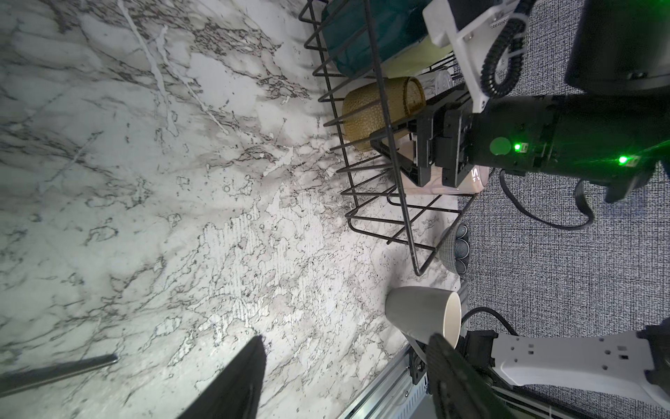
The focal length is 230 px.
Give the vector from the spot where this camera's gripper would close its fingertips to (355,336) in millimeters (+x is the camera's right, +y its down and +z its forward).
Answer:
(15, 113, 245)

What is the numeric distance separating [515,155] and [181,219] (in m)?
0.27

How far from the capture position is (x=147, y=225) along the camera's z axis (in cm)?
16.7

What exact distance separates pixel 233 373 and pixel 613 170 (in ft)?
0.80

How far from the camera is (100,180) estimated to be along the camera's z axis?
0.15 meters

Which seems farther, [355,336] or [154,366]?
[355,336]

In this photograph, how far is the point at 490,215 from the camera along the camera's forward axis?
709 mm

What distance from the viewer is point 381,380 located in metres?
0.39

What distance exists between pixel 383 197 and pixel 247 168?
237 mm

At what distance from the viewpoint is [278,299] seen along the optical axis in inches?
9.70

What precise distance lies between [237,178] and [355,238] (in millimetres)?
182

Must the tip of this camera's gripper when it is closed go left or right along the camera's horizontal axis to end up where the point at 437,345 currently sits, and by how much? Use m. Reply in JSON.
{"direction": "right", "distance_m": 0.033}

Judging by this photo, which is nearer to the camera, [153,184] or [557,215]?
[153,184]

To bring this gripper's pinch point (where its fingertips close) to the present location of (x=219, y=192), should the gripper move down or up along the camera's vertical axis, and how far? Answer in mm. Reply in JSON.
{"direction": "up", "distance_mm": 70}

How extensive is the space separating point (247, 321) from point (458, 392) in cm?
20.3

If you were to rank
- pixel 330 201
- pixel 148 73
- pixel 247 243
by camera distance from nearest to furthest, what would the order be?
pixel 148 73 → pixel 247 243 → pixel 330 201

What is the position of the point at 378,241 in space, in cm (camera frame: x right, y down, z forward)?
(5.6, 4.0, 38.8)

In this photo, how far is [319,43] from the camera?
26.5 cm

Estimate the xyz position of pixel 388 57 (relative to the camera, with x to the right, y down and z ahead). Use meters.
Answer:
(0.048, -0.165, 0.261)

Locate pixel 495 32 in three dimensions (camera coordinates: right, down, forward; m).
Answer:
(0.114, -0.130, 0.178)

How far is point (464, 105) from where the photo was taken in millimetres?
192

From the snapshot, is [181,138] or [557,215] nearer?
[181,138]

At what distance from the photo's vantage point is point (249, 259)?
22.3 cm

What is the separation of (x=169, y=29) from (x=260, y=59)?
0.08 metres

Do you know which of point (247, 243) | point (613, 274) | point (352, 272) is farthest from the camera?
point (613, 274)

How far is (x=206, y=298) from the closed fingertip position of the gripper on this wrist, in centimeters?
15.4

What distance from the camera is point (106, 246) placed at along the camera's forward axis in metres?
0.15
